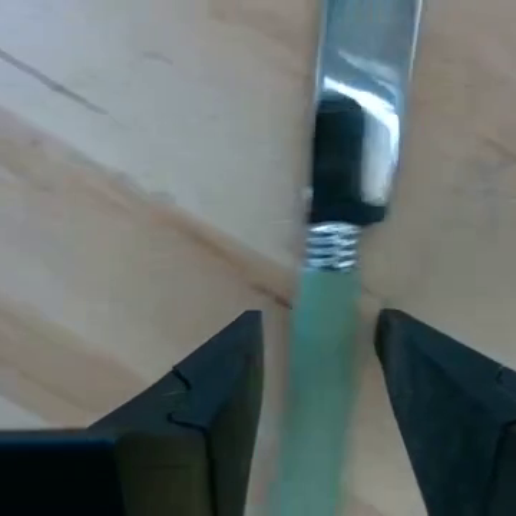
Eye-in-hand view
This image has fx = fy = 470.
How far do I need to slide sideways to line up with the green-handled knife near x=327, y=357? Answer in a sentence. Compared with the fingertips, the green-handled knife near x=327, y=357 sits off to the side by 0.3 centimetres left.
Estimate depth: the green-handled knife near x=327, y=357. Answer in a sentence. The green-handled knife near x=327, y=357 sits 9.6 centimetres from the camera.
